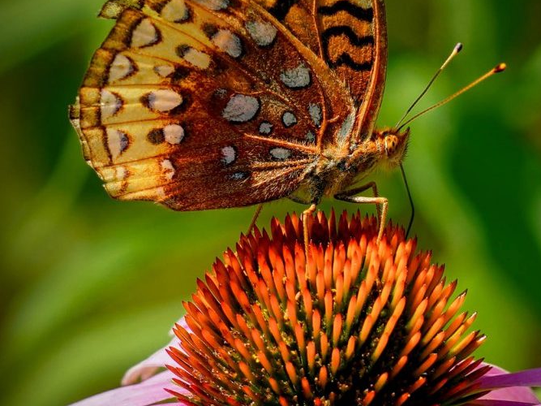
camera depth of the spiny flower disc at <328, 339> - 6in
